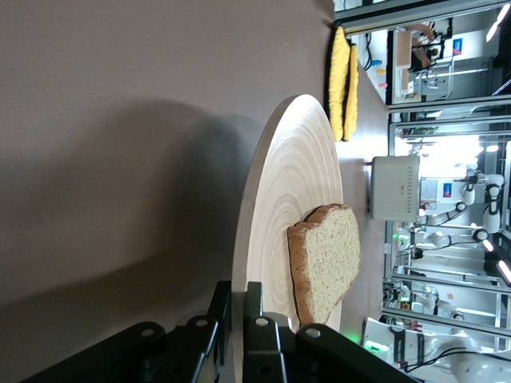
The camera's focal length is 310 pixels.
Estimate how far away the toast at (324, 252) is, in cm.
33.3
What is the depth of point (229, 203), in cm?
31.9
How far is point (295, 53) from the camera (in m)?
0.467
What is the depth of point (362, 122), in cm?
103.6
